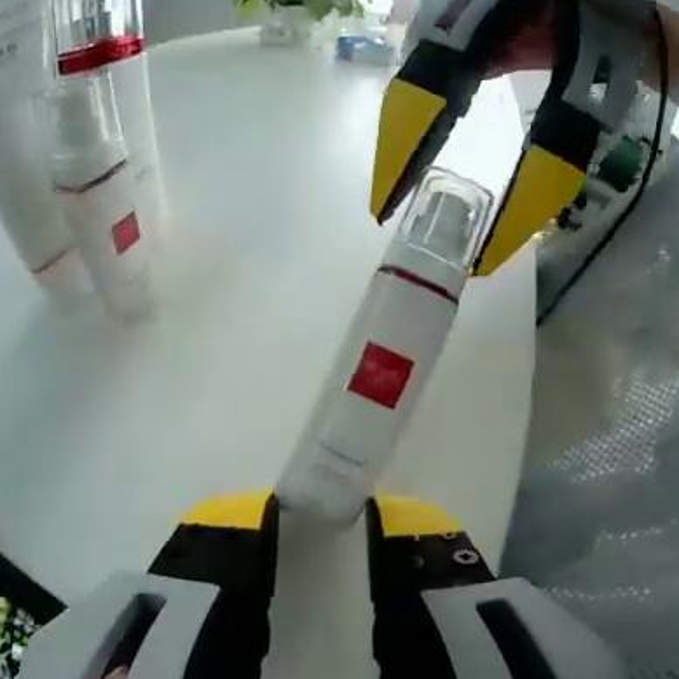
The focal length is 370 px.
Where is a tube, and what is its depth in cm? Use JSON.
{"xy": [402, 323], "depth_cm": 10.4}
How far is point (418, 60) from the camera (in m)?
0.098
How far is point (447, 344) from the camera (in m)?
0.183
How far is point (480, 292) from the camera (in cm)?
21.2
